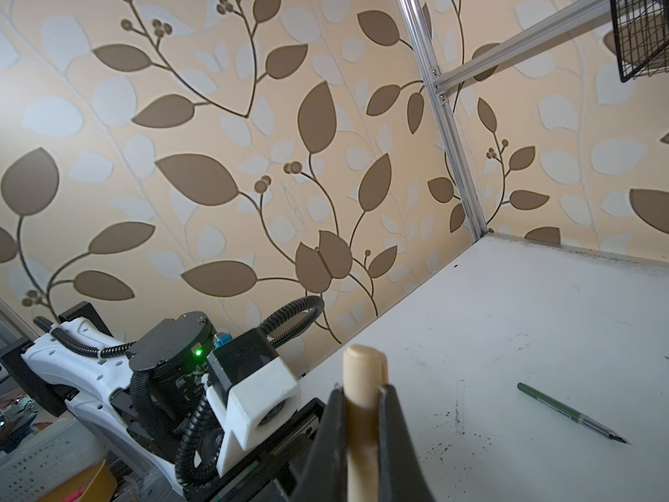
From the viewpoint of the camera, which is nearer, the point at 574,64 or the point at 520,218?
the point at 574,64

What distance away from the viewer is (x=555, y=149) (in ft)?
1.749

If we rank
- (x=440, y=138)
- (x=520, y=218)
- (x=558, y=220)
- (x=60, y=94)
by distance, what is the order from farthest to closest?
(x=440, y=138)
(x=520, y=218)
(x=558, y=220)
(x=60, y=94)

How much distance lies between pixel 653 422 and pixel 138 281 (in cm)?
84.6

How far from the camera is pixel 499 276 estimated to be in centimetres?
62.2

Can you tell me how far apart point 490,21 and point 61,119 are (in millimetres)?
823

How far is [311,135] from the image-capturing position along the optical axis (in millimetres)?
670

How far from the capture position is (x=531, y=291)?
53.7cm

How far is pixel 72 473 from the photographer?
69.7cm

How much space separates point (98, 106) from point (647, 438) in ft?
3.065

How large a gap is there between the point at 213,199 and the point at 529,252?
740 mm

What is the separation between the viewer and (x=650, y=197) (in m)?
0.428

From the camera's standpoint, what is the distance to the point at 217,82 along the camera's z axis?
1.960 feet

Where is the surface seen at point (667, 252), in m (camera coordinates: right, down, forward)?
(0.592, 0.003, 0.442)

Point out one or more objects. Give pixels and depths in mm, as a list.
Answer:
- green pen (571, 413): 336 mm
- tan cap (364, 369): 88 mm

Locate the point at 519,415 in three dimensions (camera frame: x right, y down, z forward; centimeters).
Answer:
(26.0, 21.5, 37.3)

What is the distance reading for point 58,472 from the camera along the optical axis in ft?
2.265

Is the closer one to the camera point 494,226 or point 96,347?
point 96,347
